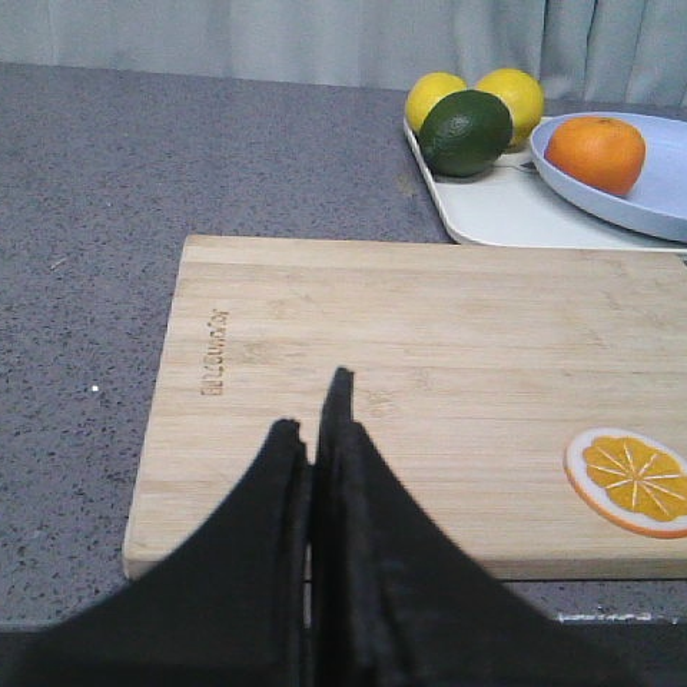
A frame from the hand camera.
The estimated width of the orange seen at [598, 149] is 6.8cm.
